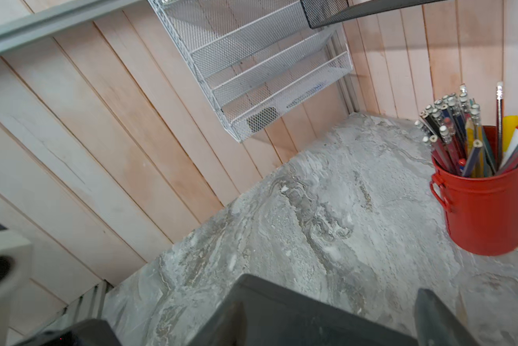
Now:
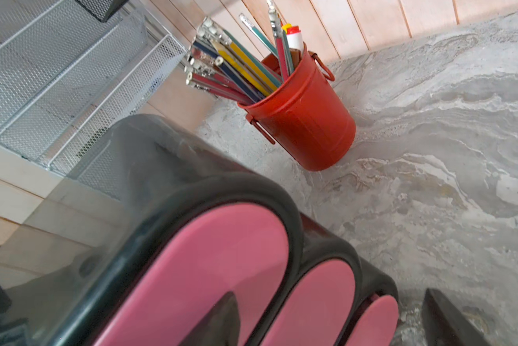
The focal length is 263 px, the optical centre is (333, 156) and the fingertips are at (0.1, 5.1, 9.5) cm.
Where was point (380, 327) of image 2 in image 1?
out of view
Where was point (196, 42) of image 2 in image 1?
[452, 110]
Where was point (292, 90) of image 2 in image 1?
[501, 183]
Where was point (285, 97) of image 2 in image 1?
[491, 185]
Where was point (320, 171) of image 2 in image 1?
[473, 254]
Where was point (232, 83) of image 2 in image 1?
[455, 154]
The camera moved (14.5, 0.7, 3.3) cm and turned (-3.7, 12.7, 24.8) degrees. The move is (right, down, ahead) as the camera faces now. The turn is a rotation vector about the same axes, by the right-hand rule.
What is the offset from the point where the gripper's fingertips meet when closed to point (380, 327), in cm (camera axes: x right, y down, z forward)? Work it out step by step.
In image 1: out of view, so can't triangulate
Depth by eye ≈ 16.0 cm
Right of the camera ≈ 2.9 cm
Down from the camera ≈ 9.7 cm
From the fingertips = (right, down, depth) - fingertips = (2.9, 9.7, 16.0) - (0.1, 5.1, 9.5) = (2.8, 4.6, 6.5) cm
Would closing now pinch that exact spot? no
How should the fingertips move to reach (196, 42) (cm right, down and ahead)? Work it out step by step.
In image 1: (452, 110)
Lens distortion: small
Without the rotation = (452, 110) rotated by (3.7, -12.7, -24.8) degrees = (359, 64)
Shift in x = 359 - 196 = 163 px
Pixels from centre = 359 - 333 = 26 px
Depth = (focal length · move right - pixels from centre · move ahead) / shift = (263 · 14.5 - 26 · 3.3) / 163 = (3813.5 - 85.8) / 163 = 3727.7 / 163 = 22.9 cm
Right of the camera ≈ -12.0 cm
Down from the camera ≈ -9.2 cm
From the fingertips = (right, down, depth) - fingertips = (-12.0, -9.2, 22.9) - (0.1, 5.1, 9.5) = (-12.1, -14.3, 13.4) cm
Would closing now pinch that exact spot? no
